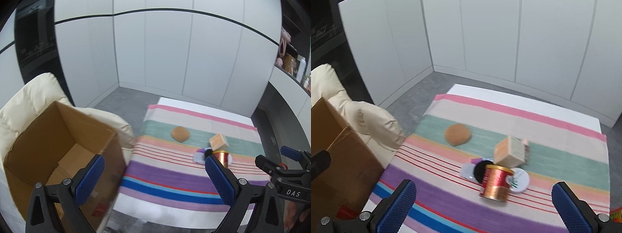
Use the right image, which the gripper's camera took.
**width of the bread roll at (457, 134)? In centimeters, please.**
7 cm

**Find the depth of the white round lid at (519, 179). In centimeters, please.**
32 cm

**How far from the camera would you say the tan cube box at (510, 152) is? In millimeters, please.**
314 mm

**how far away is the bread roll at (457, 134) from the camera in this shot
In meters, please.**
0.42 m

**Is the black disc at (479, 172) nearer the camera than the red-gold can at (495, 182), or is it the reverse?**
the red-gold can

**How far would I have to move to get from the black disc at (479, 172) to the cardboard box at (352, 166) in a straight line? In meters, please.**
0.28 m

